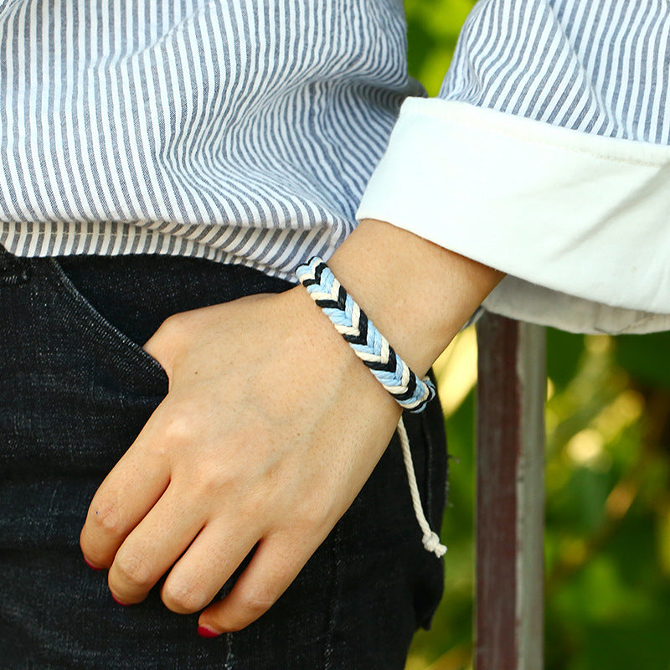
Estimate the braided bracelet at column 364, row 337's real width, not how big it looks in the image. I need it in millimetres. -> 11 millimetres
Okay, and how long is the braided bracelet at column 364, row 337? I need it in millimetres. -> 63 millimetres
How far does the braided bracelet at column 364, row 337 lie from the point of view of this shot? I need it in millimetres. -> 404 millimetres
